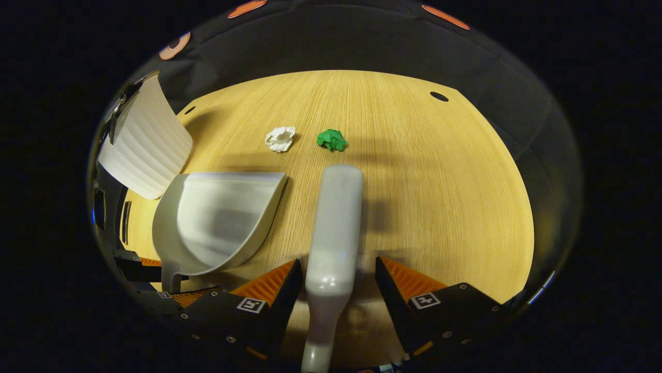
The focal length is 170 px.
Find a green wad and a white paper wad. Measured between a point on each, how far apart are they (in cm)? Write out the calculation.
Green wad: pixel (332, 139), depth ≈ 20.3 cm
White paper wad: pixel (280, 138), depth ≈ 20.1 cm
Gap in the image plane ≈ 6.9 cm
Depth gap = 20.3 - 20.1 = 0.2 cm
Distance = sqrt(gap in the image plane^2 + depth gap^2) = sqrt(6.9^2 + 0.2^2) = 6.9 cm
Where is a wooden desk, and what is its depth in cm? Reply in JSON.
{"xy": [439, 181], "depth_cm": 18.2}
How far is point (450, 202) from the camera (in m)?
0.17
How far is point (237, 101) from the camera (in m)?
0.32
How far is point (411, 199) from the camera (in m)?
0.17
